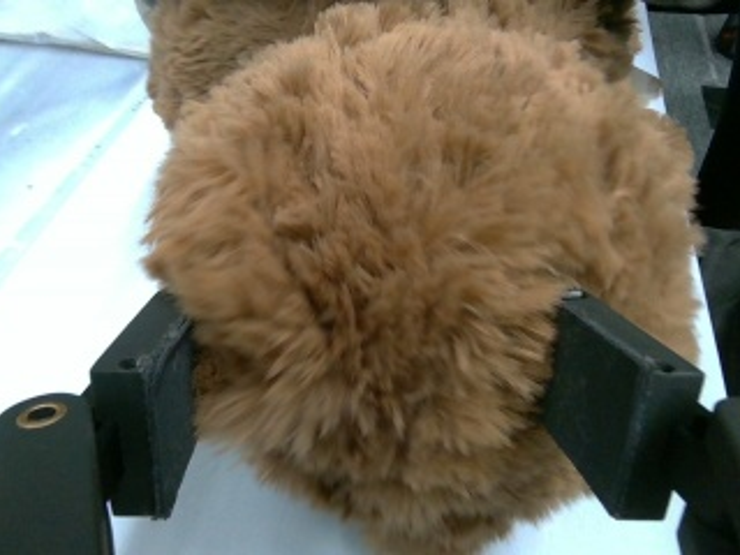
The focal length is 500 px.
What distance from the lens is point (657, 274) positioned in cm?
10.3

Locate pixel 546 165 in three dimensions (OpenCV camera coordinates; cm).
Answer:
(3.0, -1.9, 9.0)

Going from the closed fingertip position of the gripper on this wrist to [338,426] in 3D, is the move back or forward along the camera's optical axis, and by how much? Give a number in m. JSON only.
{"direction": "back", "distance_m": 0.029}

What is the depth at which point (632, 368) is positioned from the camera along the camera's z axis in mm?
72

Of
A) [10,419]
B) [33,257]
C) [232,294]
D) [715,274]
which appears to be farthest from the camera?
[715,274]

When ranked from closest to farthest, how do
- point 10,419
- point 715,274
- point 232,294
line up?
point 10,419
point 232,294
point 715,274

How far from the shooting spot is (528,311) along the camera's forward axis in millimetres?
87

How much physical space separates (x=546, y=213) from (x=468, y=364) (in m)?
0.029

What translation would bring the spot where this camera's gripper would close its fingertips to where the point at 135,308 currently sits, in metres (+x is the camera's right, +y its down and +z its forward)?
(-0.096, 0.005, 0.086)

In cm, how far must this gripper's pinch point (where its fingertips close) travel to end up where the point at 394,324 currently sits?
3.2

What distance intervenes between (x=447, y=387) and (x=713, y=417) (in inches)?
1.40

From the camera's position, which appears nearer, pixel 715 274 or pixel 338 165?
pixel 338 165

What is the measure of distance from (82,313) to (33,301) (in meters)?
0.024

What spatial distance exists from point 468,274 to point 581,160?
0.102 ft

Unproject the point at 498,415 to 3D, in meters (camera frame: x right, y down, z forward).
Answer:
(0.022, 0.024, 0.089)

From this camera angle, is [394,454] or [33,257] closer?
[394,454]

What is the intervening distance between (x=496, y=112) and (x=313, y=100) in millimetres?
31

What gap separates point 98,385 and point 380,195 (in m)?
0.051

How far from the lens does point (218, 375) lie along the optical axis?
0.085 metres

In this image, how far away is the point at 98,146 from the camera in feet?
0.833

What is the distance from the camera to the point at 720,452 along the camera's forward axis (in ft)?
0.204

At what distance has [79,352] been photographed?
18.8 cm

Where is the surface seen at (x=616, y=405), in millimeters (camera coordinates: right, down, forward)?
(35, 18, 74)

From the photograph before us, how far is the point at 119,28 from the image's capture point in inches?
12.27

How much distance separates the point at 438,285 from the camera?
0.083 m

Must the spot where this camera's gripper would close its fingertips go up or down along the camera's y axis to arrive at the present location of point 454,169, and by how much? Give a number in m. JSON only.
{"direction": "up", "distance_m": 0.025}
